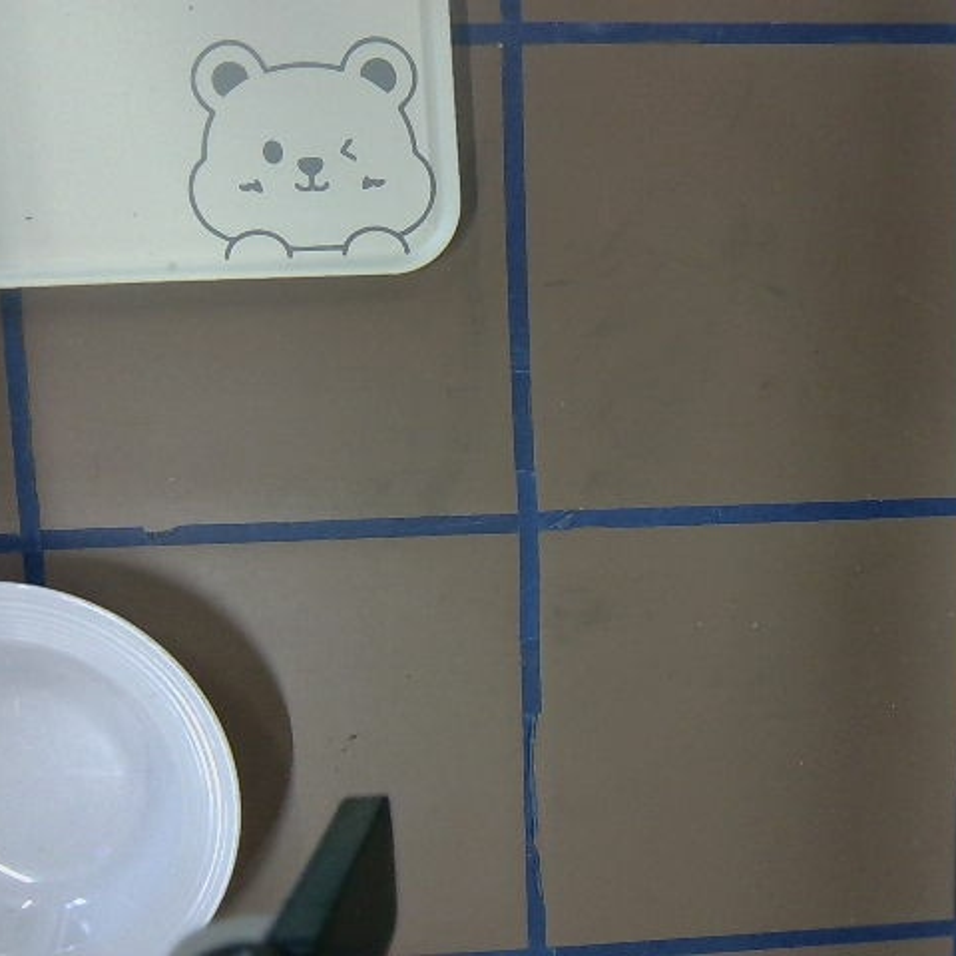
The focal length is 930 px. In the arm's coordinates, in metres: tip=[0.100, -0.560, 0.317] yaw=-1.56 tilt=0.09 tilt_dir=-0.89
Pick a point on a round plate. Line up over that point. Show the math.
Round plate: at (98, 777)
Going straight down, the gripper lands at: (580, 557)
Offset right in the picture ≈ -0.248 m
Offset up in the picture ≈ -0.105 m
Picture right, in the arm's axes = (cos(yaw), sin(yaw)) = (cos(-1.56), sin(-1.56)) = (0.011, -1.000)
Picture up, in the arm's axes = (-sin(yaw), cos(yaw)) = (1.000, 0.011)
Move = offset right * picture right + offset up * picture up = -0.248 * (0.011, -1.000) + (-0.105) * (1.000, 0.011) = (-0.108, 0.247) m
Target = tip + move = (0.100, -0.560) + (-0.108, 0.247) = (-0.008, -0.313) m
Length of the move = sqrt((-0.108)^2 + 0.247^2) = 0.270 m
Lined up already (within 0.02 m)? 0.270 >= 0.02, so no
